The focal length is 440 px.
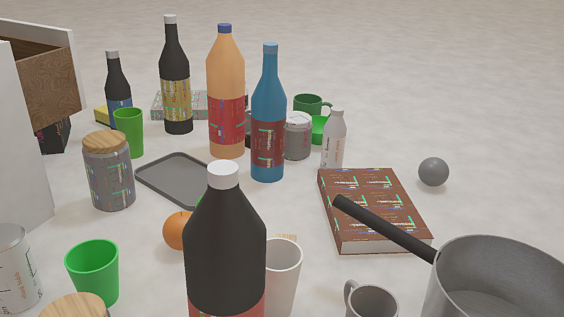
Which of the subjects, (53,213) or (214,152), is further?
(214,152)

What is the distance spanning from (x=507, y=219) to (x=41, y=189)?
906 millimetres

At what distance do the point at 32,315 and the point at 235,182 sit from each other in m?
0.438

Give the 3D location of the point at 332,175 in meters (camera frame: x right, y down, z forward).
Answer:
(0.109, 0.038, 0.951)

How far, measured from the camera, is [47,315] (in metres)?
0.508

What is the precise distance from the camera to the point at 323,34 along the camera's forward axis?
221.3 cm

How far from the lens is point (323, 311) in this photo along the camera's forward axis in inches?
26.20

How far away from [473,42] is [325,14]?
0.888 m

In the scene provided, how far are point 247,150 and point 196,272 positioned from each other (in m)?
0.679

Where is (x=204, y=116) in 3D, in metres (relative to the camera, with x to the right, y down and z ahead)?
(-0.222, -0.119, 1.248)

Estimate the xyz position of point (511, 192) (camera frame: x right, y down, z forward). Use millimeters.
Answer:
(516, 76, 984)

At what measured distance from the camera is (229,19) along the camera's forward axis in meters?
2.430

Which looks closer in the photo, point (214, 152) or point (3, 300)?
point (3, 300)

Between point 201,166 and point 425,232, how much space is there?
0.516 meters

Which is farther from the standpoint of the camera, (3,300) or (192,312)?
(3,300)

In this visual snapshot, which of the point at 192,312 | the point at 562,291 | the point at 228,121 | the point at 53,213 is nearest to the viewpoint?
the point at 192,312

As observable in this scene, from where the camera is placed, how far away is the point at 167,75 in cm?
108.3

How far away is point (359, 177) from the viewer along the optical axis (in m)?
0.951

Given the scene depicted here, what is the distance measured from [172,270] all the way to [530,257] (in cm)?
55.6

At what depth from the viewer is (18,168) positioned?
2.446 feet

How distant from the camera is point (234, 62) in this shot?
953mm

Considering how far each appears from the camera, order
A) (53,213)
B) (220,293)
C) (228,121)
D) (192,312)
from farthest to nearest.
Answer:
(228,121) → (53,213) → (192,312) → (220,293)

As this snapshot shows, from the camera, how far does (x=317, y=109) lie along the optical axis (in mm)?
1196
